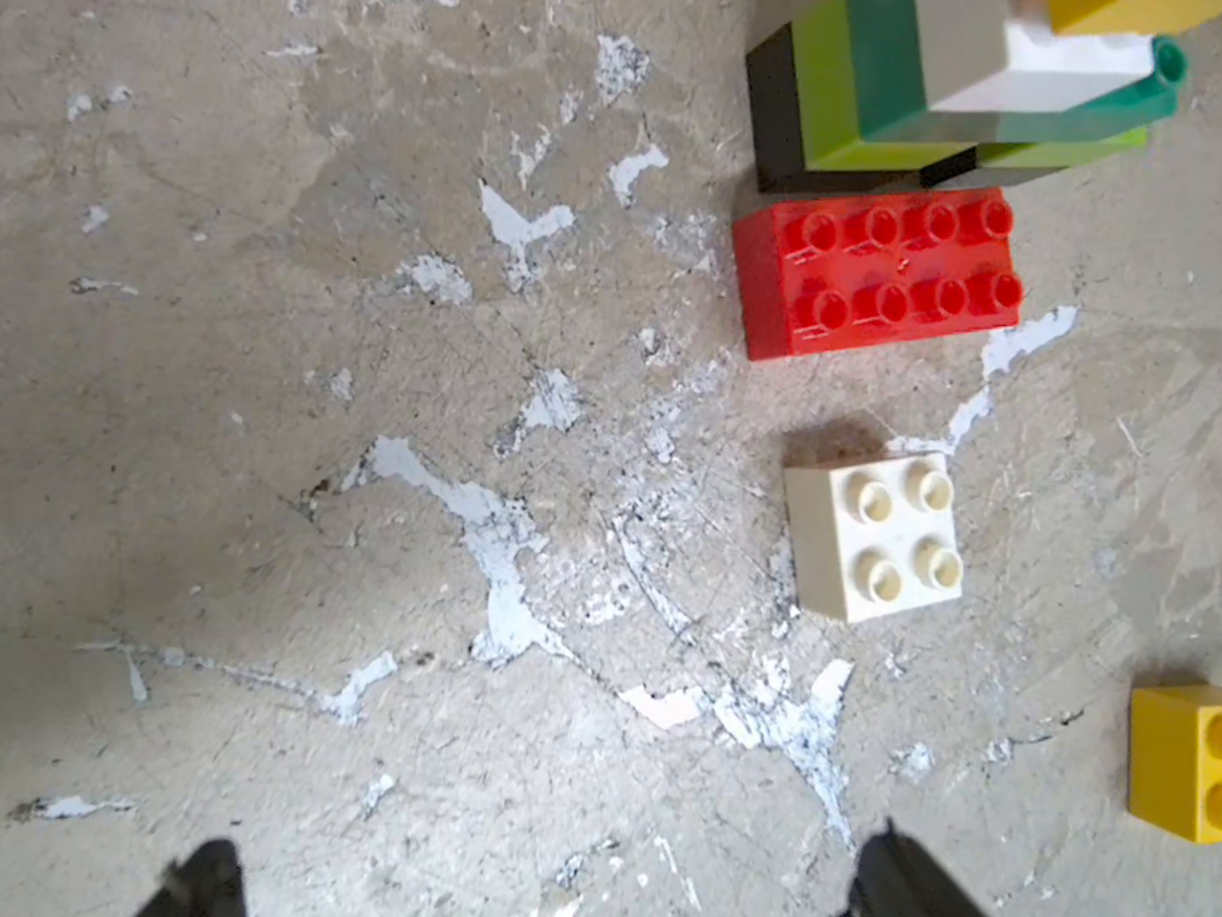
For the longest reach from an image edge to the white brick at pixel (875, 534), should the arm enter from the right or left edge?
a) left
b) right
a)
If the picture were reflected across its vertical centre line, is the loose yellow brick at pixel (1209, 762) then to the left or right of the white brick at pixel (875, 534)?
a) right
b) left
b)
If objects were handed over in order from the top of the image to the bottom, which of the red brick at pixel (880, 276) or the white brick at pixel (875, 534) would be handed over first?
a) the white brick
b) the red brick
b)
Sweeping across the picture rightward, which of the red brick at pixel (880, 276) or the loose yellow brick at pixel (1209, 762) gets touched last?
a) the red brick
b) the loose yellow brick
b)
